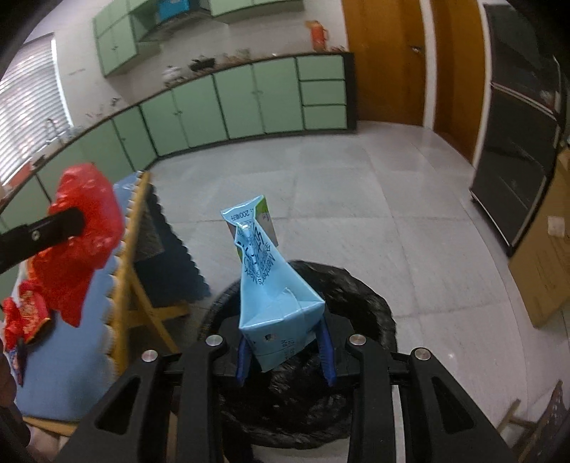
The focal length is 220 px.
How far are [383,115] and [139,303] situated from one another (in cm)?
267.8

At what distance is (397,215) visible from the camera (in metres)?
0.946

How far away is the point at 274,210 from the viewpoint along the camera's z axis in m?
1.088

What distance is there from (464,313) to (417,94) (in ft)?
7.899

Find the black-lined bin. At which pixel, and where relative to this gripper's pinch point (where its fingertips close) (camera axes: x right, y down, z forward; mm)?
(356, 303), offset (130, 74, 247)

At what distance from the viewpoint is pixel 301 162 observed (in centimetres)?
143.7

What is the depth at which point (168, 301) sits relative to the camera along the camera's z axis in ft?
2.227

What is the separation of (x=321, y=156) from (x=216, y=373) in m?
1.576

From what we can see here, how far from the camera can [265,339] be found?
0.277 feet

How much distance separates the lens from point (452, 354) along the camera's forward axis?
0.472 metres

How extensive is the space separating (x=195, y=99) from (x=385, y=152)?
1767mm

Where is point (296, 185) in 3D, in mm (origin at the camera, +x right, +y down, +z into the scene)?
(68, -333, 1233)

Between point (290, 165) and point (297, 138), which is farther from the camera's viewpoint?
point (297, 138)

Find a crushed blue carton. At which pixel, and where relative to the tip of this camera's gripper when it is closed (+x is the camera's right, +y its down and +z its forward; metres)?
(274,296), offset (-0.006, -0.013, -0.033)

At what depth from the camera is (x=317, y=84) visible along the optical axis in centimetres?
146.0

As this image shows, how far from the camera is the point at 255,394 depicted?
35.4 centimetres

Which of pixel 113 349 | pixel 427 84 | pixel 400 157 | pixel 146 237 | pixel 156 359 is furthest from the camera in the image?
pixel 427 84

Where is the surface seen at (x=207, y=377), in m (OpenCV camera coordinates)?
(-0.025, 0.043, 0.057)

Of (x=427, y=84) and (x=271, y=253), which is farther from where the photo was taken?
(x=427, y=84)
